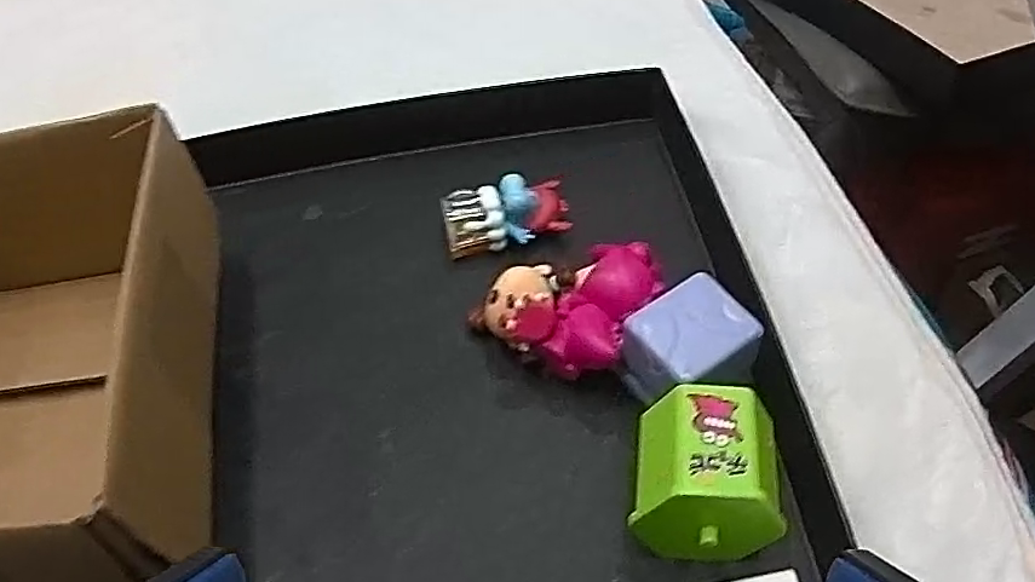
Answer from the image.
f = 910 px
From this view, does the purple cube at [691, 339] appear narrower than 2 cm?
A. No B. Yes
Answer: A
The pink doll doesn't move. Which way, right or left, does the black tray at [410, 460] need to travel in the image to reach it?
A. right B. left
Answer: A
To put the black tray at [410, 460] at the purple cube at [691, 339], which way in the frame must it move? Select up or down.
A. down B. up
Answer: B
The purple cube at [691, 339] is fixed in place; which horizontal direction should the black tray at [410, 460] be shifted to reach it?
A. right B. left
Answer: A
Where is the green block at [707, 472] relative to the black tray at [410, 460] in the image, left or right?
A. left B. right
Answer: B
which way does the green block at [707, 472] move in the image to get to the purple cube at [691, 339], up or down?
A. up B. down
Answer: A
Compared with the pink doll, is the black tray at [410, 460] down or up in the picture?
A. down B. up
Answer: A
